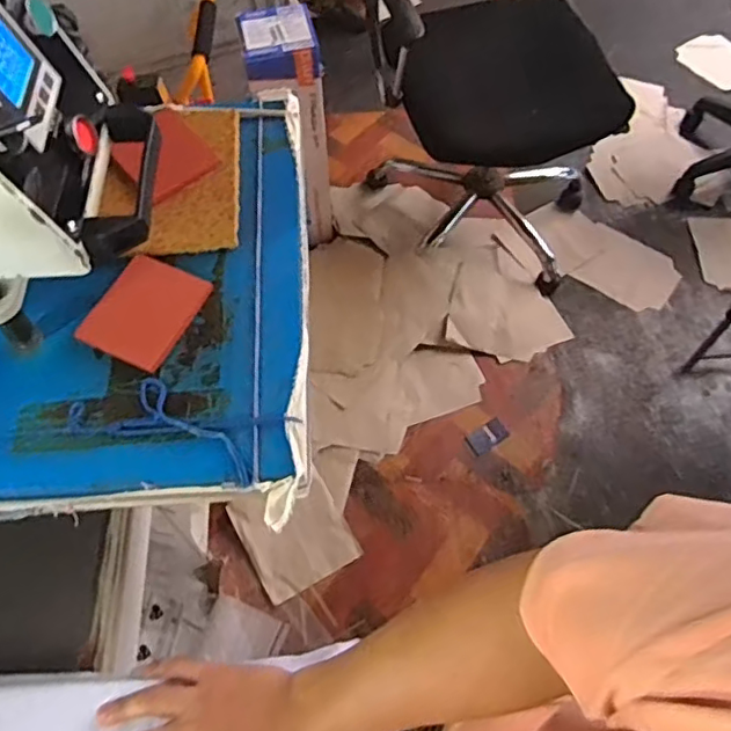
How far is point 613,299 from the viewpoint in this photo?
6.087 feet

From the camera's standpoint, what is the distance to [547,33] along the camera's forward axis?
1.39 m

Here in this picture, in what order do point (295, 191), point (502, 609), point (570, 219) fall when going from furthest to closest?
point (570, 219) > point (295, 191) > point (502, 609)

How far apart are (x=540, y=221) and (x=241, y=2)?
1.05 m

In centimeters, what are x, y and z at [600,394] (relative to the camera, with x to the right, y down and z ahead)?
(60.3, 7.1, 171.7)

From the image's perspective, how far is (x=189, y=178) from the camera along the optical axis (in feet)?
1.95

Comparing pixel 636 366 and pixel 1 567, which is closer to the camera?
pixel 1 567

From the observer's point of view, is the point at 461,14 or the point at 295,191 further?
the point at 461,14

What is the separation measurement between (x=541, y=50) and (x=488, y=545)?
43.12 inches

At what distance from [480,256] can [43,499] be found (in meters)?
1.46

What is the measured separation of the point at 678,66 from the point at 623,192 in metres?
0.84

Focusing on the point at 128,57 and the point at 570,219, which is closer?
the point at 128,57

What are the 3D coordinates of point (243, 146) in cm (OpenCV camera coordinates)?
(-12.0, -21.7, 63.0)

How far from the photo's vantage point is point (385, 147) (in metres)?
2.17

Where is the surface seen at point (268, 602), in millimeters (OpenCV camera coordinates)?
(-212, 510, 1451)

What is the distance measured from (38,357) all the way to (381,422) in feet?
3.79

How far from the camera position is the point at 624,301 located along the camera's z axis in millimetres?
1861

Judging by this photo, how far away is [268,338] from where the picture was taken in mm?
534

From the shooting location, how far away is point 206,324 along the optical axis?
54.0 centimetres

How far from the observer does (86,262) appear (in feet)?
1.45

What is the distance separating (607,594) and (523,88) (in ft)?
4.31

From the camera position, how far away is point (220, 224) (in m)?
0.58

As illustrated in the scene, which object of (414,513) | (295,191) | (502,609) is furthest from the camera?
(414,513)
